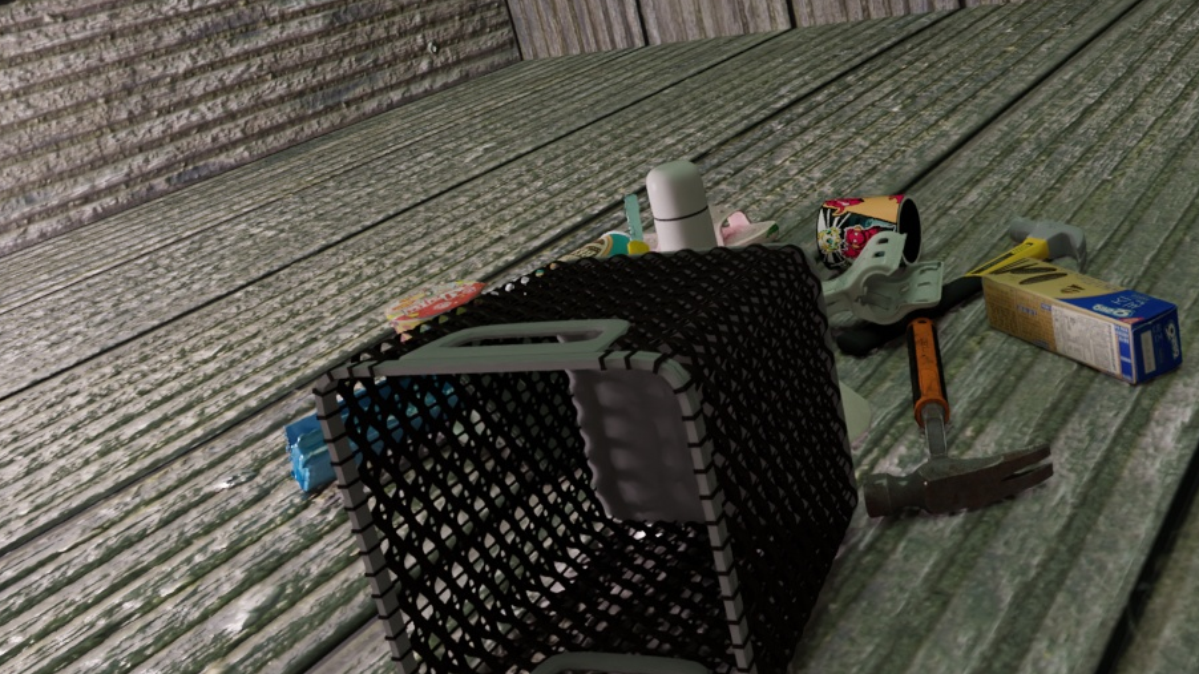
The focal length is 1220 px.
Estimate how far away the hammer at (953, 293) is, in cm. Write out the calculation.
Edges: (835, 329), (1084, 234)
Physical size parallel to the image plane ≈ 27.4 cm
Apparent size = sqrt((1084 - 835)^2 + (329 - 234)^2) = 267 px
Distance = focal length * physical size / apparent size = 1220 * 27.4 / 267 = 125.2 cm
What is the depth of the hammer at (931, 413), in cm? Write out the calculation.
Edges: (928, 318), (928, 514)
Physical size parallel to the image plane ≈ 16.3 cm
Apparent size = 514 - 318 = 196 px
Distance = focal length * physical size / apparent size = 1220 * 16.3 / 196 = 101.5 cm
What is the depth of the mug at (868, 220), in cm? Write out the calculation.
Edges: (816, 233), (921, 233)
Physical size parallel to the image plane ≈ 12.2 cm
Apparent size = 921 - 816 = 105 px
Distance = focal length * physical size / apparent size = 1220 * 12.2 / 105 = 141.8 cm
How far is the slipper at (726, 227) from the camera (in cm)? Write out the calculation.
Edges: (643, 232), (778, 225)
Physical size parallel to the image plane ≈ 17.5 cm
Apparent size = sqrt((778 - 643)^2 + (232 - 225)^2) = 135 px
Distance = focal length * physical size / apparent size = 1220 * 17.5 / 135 = 158.1 cm
